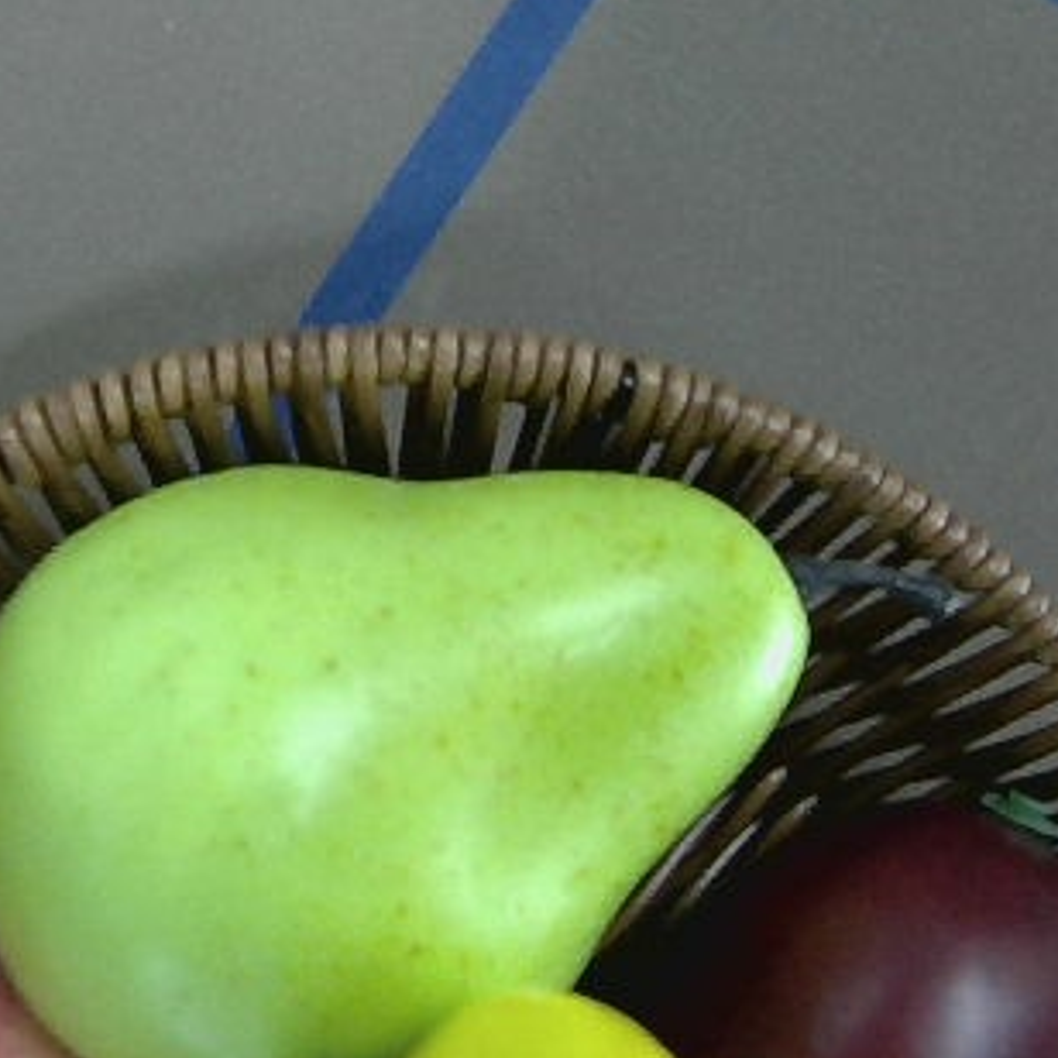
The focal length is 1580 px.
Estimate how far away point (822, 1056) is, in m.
0.178
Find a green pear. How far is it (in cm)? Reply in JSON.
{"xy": [328, 750], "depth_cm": 15.2}
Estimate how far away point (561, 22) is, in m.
0.233
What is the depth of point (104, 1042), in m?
0.156
